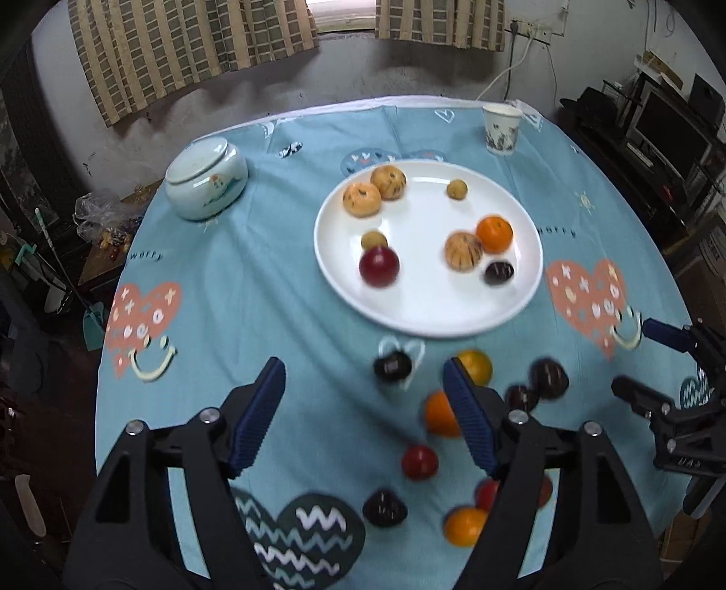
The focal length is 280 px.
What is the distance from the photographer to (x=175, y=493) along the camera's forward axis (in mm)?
173

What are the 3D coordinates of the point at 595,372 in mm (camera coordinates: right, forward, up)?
(257, 218, -93)

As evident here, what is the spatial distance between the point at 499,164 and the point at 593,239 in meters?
0.20

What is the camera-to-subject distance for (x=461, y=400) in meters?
0.09

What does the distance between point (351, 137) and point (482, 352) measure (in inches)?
16.06

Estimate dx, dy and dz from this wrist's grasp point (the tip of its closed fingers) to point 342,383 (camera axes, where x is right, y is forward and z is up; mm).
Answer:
(-18, 105, -50)

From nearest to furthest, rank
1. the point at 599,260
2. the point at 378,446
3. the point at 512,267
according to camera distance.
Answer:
1. the point at 378,446
2. the point at 512,267
3. the point at 599,260

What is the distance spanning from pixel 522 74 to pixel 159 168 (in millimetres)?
1620

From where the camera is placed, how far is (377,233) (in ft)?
0.95

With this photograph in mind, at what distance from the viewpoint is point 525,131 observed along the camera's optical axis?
0.44 meters

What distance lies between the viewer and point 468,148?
412mm

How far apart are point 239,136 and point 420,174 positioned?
1.296 ft

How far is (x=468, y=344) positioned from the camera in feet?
0.81

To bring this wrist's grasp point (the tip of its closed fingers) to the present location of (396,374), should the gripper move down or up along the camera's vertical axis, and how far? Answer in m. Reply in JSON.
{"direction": "down", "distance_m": 0.037}

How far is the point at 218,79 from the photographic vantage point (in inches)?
27.50

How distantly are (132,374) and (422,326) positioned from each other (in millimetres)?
331

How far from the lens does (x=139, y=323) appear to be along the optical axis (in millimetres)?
268

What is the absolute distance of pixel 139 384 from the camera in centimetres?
23.0

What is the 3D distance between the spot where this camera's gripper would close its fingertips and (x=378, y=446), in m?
0.12

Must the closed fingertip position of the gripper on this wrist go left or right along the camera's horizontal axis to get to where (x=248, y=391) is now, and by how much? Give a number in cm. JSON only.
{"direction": "left", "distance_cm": 4.0}

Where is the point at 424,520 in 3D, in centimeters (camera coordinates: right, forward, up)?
(5.1, 16.9, -19.5)

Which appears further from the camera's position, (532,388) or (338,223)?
(338,223)

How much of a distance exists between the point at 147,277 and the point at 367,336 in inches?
12.30

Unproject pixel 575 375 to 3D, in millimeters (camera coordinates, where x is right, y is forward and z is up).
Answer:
(223, 220, -92)

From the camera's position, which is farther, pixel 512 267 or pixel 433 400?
pixel 512 267

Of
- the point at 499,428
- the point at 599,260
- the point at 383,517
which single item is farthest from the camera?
the point at 599,260

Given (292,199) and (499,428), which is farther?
(292,199)
